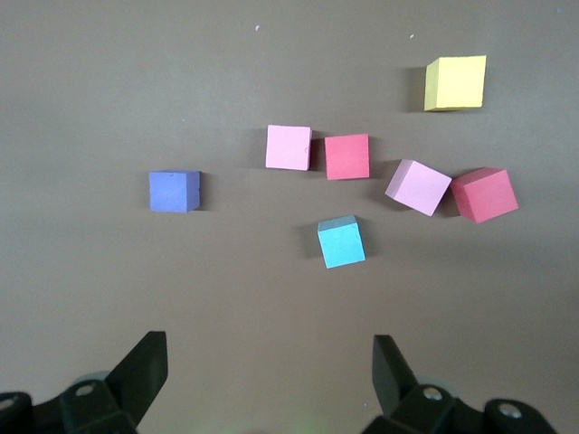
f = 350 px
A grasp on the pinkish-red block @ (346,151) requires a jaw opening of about 6.0 centimetres.
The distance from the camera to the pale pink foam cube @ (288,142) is 49.4 centimetres.
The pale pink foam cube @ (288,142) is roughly 6.0 centimetres across.
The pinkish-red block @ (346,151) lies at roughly 49.4 centimetres from the camera.
